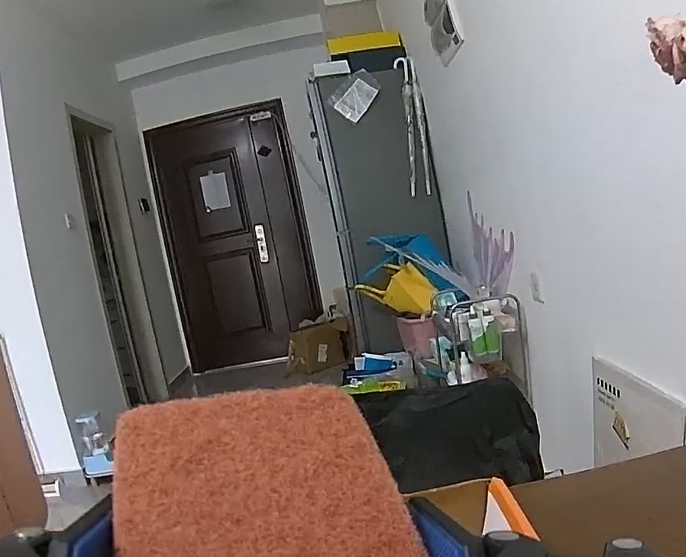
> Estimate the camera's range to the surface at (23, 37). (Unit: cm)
257.9
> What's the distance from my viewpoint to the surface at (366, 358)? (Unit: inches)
109.4
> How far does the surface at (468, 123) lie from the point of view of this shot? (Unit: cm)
211.0
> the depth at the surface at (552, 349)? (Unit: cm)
161.3
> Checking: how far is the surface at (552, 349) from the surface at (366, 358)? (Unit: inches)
50.8
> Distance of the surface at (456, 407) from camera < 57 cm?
no
